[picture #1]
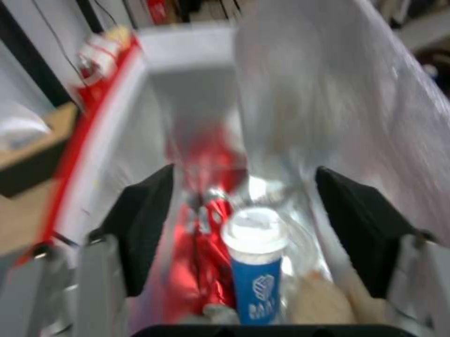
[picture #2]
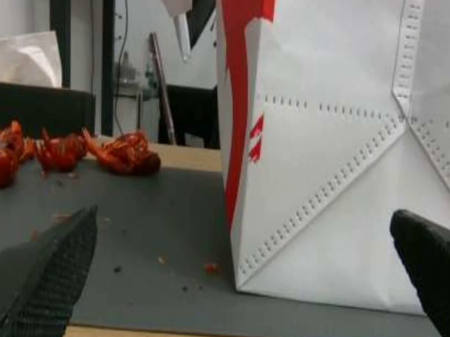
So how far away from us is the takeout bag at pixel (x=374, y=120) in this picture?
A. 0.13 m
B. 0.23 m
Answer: B
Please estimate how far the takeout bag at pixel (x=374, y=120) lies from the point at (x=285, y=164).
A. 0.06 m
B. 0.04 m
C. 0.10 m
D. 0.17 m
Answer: A
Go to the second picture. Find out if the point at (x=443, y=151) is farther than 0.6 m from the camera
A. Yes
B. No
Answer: B
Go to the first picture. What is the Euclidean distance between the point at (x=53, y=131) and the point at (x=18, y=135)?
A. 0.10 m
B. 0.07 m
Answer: B
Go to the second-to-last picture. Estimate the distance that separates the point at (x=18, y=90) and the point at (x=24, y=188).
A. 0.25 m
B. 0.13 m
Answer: A
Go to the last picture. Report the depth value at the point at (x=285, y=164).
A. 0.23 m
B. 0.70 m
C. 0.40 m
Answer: A
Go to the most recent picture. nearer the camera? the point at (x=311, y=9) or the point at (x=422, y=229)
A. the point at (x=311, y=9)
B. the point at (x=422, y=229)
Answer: B
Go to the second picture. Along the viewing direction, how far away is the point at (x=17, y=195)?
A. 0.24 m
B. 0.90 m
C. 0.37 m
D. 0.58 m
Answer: C
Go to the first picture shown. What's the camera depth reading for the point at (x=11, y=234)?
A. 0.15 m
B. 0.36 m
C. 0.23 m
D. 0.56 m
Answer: D
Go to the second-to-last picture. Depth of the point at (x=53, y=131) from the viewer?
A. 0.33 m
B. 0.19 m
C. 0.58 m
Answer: C
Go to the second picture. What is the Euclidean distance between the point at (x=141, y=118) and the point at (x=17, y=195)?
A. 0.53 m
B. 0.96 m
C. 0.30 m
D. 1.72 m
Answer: D
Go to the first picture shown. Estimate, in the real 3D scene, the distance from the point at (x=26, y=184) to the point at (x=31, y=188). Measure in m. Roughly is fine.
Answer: 0.02 m
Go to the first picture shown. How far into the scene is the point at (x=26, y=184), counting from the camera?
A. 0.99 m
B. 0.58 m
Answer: B
